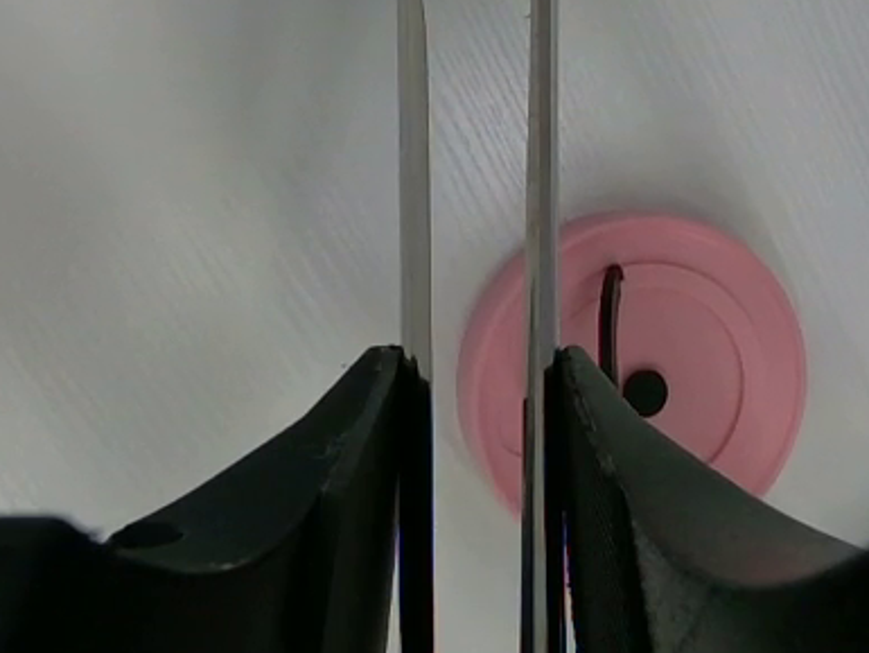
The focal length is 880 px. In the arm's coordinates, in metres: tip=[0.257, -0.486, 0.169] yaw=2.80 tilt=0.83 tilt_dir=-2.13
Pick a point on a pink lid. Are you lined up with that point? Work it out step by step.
Pink lid: at (712, 344)
Spot straight below the gripper: (378, 283)
Error right in the picture ≈ 0.112 m
Error up in the picture ≈ -0.023 m
Picture right, in the arm's axes = (cos(yaw), sin(yaw)) = (cos(2.80), sin(2.80)) = (-0.942, 0.335)
Picture up, in the arm's axes = (-sin(yaw), cos(yaw)) = (-0.335, -0.942)
Move = error right × picture right + error up × picture up = 0.112 × (-0.942, 0.335) + (-0.023) × (-0.335, -0.942) = (-0.098, 0.059) m
Goal = tip + move = (0.257, -0.486) + (-0.098, 0.059) = (0.159, -0.427) m
Length of the move = √((-0.098)² + 0.059²) = 0.114 m
Lined up (within 0.02 m)? 0.114 ≥ 0.02, so no
